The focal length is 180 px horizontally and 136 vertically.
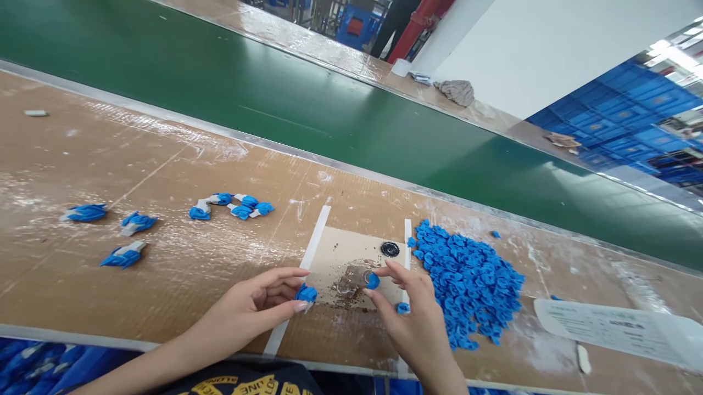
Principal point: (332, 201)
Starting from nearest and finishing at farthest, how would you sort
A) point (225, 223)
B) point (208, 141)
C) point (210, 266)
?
point (210, 266)
point (225, 223)
point (208, 141)

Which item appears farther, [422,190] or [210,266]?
[422,190]

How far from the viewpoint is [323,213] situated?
324 millimetres

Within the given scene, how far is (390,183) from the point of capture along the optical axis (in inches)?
16.42

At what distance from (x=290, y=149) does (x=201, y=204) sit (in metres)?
0.23

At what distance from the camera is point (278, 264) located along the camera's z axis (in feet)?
0.85

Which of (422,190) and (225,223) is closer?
(225,223)

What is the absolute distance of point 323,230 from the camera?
11.95 inches

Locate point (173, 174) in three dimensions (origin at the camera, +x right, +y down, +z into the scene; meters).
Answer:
(-0.259, -0.058, 0.286)

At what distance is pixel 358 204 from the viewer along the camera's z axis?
35.5 centimetres

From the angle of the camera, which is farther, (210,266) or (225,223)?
(225,223)

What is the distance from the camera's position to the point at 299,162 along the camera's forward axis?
1.212 feet

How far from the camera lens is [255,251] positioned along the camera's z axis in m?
0.26

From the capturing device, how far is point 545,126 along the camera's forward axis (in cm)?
126.7

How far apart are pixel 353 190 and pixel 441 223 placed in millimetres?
226

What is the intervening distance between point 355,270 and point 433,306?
0.386ft

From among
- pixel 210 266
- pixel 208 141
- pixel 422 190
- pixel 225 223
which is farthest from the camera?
pixel 422 190

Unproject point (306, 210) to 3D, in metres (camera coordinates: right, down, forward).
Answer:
(-0.045, 0.024, 0.318)

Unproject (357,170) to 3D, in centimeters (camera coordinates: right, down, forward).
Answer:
(6.0, -9.5, 41.1)

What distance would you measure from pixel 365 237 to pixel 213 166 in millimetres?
322

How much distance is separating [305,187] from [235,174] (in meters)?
0.13

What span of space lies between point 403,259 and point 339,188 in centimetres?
21.2

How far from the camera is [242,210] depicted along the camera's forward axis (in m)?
0.27
